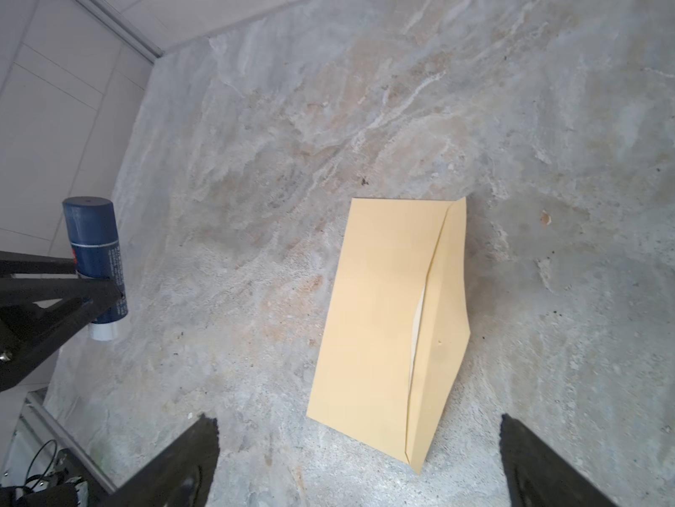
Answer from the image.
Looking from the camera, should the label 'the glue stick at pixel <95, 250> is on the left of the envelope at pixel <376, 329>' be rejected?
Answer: no
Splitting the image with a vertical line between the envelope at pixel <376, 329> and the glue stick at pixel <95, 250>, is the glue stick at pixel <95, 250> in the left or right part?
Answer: left
